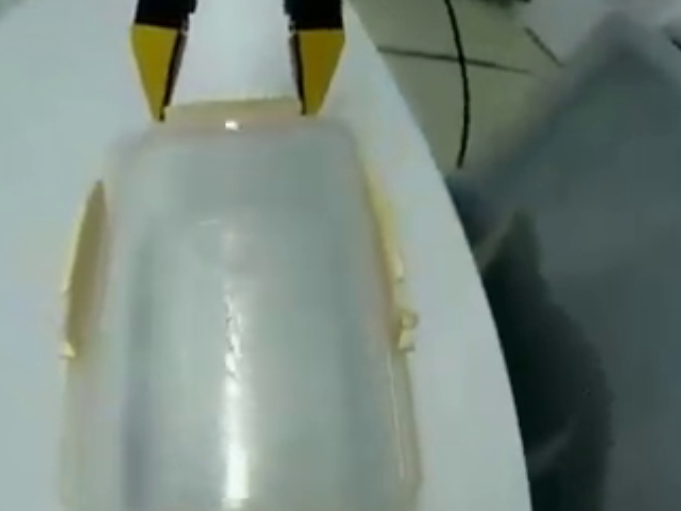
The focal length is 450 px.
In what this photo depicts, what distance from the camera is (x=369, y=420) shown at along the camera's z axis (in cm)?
19.3

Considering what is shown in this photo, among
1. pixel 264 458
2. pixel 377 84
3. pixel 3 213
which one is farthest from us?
pixel 377 84

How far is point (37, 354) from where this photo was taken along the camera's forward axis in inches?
7.25

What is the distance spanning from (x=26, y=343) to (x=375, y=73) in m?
0.334

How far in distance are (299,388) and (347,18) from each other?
0.400m

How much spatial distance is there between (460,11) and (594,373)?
2.921 metres

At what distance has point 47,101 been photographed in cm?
30.5

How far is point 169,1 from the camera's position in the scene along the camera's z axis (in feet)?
0.541

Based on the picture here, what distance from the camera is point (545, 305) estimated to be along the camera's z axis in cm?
24.2

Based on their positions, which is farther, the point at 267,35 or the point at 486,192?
the point at 267,35

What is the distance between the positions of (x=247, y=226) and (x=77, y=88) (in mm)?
225

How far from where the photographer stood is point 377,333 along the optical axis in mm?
217

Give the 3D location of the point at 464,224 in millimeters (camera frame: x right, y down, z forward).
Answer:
(85, -23, 298)

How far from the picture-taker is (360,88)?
1.157 ft

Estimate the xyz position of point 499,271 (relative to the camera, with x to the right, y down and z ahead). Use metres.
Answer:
(0.101, 0.006, 0.275)

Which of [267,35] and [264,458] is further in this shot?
[267,35]

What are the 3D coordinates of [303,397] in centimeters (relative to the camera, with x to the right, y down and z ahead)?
(-1.6, 6.2, 19.2)

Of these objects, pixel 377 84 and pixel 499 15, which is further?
pixel 499 15

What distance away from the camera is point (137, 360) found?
0.614 feet

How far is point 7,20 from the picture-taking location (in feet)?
1.361

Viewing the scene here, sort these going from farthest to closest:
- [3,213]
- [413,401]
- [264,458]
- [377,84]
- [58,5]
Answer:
[58,5], [377,84], [3,213], [413,401], [264,458]

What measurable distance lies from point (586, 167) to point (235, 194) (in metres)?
0.200

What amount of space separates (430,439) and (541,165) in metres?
0.171
